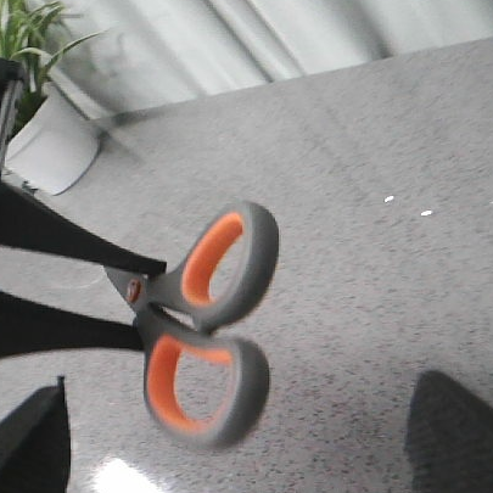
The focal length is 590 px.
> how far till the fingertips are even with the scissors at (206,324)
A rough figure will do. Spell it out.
Three inches
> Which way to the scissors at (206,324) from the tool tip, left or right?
Left
